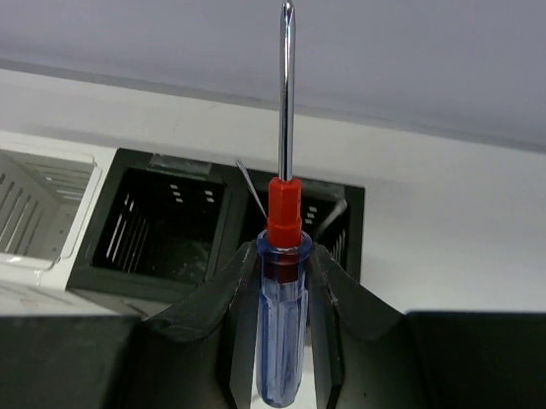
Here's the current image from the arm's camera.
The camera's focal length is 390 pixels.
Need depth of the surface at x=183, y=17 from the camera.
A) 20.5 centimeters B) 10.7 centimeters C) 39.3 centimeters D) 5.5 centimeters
C
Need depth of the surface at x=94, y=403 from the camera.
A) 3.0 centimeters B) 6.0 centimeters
A
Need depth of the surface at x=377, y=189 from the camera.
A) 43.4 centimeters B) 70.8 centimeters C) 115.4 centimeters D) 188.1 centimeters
A
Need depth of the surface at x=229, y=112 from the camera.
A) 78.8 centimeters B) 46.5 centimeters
B
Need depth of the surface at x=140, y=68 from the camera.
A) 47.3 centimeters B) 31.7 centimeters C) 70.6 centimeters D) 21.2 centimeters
A
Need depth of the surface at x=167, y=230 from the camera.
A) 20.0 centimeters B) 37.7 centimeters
B
